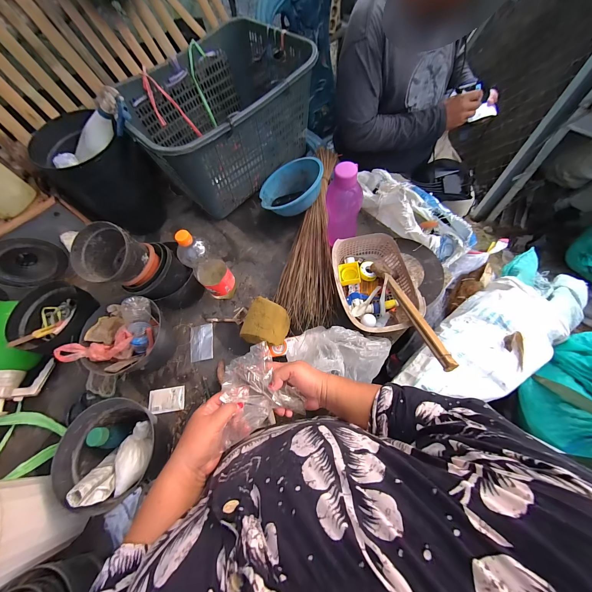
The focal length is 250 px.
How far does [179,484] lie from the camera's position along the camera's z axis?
32.4 centimetres

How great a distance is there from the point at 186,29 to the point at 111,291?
0.914 meters

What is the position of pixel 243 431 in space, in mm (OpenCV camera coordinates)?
(-81, 209, 393)

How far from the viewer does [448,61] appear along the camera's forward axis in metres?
0.797

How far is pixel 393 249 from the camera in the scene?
27.64 inches

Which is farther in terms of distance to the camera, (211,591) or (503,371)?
(503,371)

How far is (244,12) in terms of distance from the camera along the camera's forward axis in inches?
40.33

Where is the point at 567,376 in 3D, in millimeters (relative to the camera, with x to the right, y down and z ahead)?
(695, 207, 650)

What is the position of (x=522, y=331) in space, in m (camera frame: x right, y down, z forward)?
(0.573, 0.090, 0.642)

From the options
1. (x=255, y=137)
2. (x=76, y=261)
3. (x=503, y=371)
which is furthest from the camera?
(x=255, y=137)

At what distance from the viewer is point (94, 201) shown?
72.6 centimetres

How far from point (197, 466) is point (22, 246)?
831mm

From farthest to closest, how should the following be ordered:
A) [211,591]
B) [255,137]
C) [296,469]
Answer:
[255,137]
[296,469]
[211,591]

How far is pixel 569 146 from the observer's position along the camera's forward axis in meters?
1.136

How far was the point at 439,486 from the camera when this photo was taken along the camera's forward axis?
0.605 ft

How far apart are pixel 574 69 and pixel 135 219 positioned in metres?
1.669

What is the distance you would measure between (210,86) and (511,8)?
4.562ft

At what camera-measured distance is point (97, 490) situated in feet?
1.541

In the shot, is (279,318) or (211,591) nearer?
(211,591)

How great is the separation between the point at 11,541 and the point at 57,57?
1114 mm

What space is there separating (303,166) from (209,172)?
33.0cm

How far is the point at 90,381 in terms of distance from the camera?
2.213 ft

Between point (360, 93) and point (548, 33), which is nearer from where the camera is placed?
point (360, 93)
